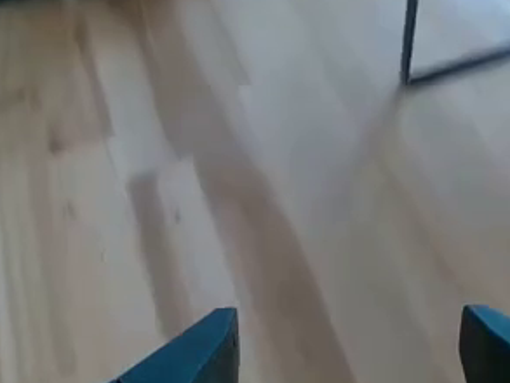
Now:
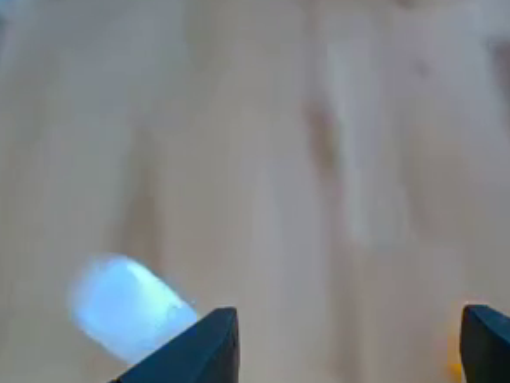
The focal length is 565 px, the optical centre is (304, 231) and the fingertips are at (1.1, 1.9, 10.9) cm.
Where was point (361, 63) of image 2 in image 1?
[14, 208]
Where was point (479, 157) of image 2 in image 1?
[115, 288]
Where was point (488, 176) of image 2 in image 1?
[121, 305]
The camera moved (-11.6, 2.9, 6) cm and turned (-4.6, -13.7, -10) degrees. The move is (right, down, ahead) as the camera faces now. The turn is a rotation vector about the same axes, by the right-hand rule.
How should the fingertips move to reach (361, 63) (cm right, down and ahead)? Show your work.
Same point in image 1: (14, 208)
Lens distortion: small
With the camera's turn undone = (14, 208) rotated by (4.6, 13.7, 10) degrees = (178, 131)
Parallax in x = 178 - 361 = -183 px
Pixels from centre = 178 - 304 = -126 px
Depth = (focal length · move right - pixels from centre · move ahead) / parallax = (565 · (-11.6) - (-126) · 6) / (-183) = (-6554 - (-756)) / (-183) = -5798 / (-183) = 31.7 cm
Right of the camera = (x - centre x) · depth / focal length = (361 - 304) · 31.7 / 565 = 3.2 cm
Down from the camera = (y - centre y) · depth / focal length = (63 - 231) · 31.7 / 565 = -9.4 cm
Offset = (right, down, depth) - fingertips = (3.2, -9.4, 31.7) - (1.1, 1.9, 10.9) = (2.1, -11.3, 20.8) cm
Between the fingers? no
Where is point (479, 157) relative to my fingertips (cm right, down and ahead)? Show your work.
Same point in image 1: (115, 288)
Lens distortion: small
With the camera's turn undone = (115, 288) rotated by (4.6, 13.7, 10) degrees = (254, 220)
Parallax in x = 254 - 479 = -225 px
Pixels from centre = 254 - 304 = -50 px
Depth = (focal length · move right - pixels from centre · move ahead) / parallax = (565 · (-11.6) - (-50) · 6) / (-225) = (-6554 - (-300)) / (-225) = -6254 / (-225) = 27.8 cm
Right of the camera = (x - centre x) · depth / focal length = (479 - 304) · 27.8 / 565 = 8.6 cm
Down from the camera = (y - centre y) · depth / focal length = (157 - 231) · 27.8 / 565 = -3.6 cm
Offset = (right, down, depth) - fingertips = (8.6, -3.6, 27.8) - (1.1, 1.9, 10.9) = (7.5, -5.5, 16.9) cm
Between the fingers? no
